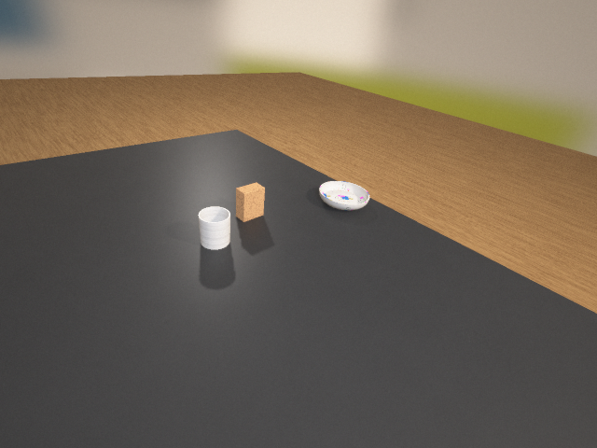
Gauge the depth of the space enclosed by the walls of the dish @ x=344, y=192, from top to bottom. 1.9 cm
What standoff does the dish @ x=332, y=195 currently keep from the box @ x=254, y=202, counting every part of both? 14.1 cm
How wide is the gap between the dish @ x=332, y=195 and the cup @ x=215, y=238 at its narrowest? 23.5 cm
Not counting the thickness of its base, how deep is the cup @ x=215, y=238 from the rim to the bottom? 4.9 cm
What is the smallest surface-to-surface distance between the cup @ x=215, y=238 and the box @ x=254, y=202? 5.3 cm
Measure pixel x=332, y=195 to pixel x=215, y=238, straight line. 32.6 cm
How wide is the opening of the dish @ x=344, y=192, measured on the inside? 11.2 cm
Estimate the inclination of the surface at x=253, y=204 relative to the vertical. 0°
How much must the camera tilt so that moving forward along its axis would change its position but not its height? 33°
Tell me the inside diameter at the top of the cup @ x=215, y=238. 4.9 cm
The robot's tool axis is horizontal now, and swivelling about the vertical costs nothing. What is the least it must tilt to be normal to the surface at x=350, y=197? 89°
